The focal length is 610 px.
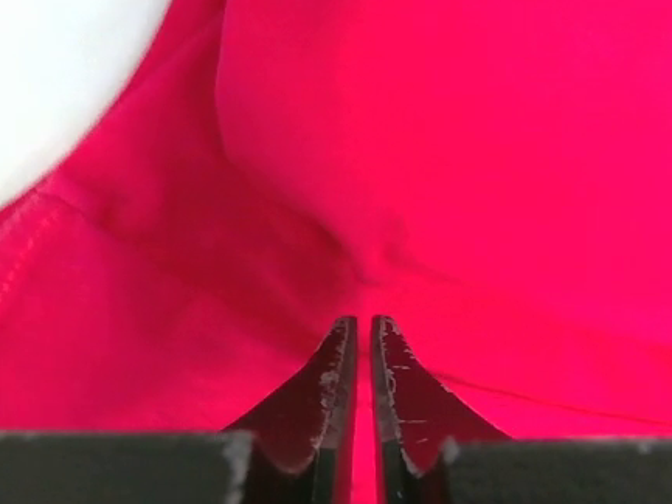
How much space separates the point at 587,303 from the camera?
6.39 inches

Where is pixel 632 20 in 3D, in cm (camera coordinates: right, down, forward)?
(8.0, -6.2, 15.9)

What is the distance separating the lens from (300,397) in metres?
0.09

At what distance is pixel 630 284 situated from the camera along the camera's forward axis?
16.5cm

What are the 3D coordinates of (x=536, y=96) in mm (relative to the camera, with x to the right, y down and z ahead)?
(51, -40, 153)

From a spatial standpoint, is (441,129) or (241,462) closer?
(241,462)

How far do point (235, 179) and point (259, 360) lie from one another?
4.6 centimetres

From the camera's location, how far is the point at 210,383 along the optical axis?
0.15 metres

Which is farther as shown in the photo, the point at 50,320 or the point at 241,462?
the point at 50,320

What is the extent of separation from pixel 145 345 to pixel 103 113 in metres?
0.06

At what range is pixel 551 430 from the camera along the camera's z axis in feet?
0.56

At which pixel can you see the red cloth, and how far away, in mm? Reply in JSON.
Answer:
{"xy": [534, 115], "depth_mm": 154}

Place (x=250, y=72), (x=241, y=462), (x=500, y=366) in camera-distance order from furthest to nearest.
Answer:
(x=500, y=366) > (x=250, y=72) > (x=241, y=462)

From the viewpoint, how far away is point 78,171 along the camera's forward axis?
5.72 inches

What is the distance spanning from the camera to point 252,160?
146mm

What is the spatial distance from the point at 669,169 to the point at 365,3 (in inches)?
3.75

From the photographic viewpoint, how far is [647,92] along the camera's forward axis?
0.525 ft

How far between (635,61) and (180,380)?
0.14 m
